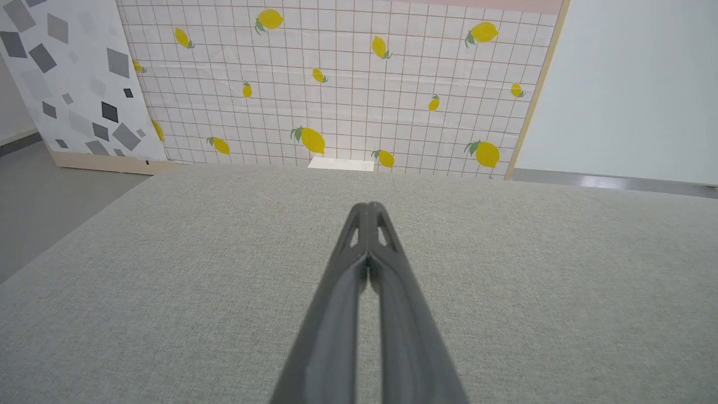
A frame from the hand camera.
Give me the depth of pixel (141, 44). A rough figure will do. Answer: 860 millimeters
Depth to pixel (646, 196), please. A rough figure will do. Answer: 415 millimeters
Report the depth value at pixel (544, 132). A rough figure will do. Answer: 1062 millimeters
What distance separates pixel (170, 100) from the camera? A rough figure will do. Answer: 950 millimeters
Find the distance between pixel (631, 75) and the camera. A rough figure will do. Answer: 921 millimeters
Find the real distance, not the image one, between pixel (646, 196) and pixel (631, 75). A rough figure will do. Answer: 832 millimeters
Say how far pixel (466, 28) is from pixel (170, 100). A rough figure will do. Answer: 985 millimeters
